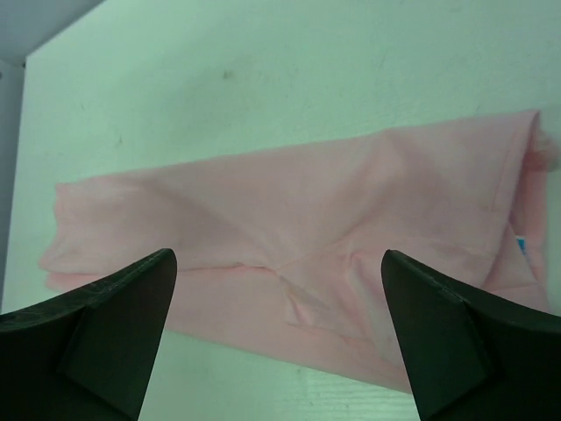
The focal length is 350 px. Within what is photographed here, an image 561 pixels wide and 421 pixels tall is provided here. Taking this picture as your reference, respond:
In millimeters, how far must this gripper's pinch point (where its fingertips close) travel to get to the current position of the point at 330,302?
172

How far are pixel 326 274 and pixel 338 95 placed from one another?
17.3 cm

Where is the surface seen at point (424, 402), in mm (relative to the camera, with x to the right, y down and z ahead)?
(45, 59, 105)

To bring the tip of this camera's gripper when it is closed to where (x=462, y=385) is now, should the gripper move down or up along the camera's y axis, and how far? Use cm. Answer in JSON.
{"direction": "down", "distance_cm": 2.4}

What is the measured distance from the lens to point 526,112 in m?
0.246

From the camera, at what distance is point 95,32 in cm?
58.5

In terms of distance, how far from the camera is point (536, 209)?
0.241 m

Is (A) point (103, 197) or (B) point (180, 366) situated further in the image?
(A) point (103, 197)

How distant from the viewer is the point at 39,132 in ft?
2.021

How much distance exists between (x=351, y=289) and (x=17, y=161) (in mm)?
666

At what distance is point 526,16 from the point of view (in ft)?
0.882

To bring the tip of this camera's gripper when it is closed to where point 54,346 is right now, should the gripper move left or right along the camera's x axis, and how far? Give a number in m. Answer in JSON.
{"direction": "left", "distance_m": 0.044}

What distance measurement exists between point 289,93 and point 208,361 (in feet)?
0.956

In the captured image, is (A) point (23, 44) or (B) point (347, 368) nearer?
(B) point (347, 368)

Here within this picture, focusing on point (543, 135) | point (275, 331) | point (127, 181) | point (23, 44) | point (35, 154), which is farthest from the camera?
point (23, 44)

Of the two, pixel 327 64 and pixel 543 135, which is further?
pixel 327 64

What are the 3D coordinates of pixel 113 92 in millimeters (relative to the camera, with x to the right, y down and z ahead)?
(-253, -179, 525)

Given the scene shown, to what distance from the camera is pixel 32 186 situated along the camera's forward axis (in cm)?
59.3

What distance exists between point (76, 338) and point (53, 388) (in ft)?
0.036

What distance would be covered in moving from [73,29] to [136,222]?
43.9 centimetres

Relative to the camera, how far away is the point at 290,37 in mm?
379

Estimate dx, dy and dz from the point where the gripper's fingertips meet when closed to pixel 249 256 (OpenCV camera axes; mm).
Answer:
(-27, 29, 202)

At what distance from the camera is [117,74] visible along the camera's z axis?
0.529 m

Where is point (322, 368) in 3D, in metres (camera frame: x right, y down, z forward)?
(0.037, 0.137, 0.294)

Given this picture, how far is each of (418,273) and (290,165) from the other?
0.249m

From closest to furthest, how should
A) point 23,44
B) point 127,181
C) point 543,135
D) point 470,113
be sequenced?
1. point 543,135
2. point 470,113
3. point 127,181
4. point 23,44

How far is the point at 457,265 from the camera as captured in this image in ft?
0.851
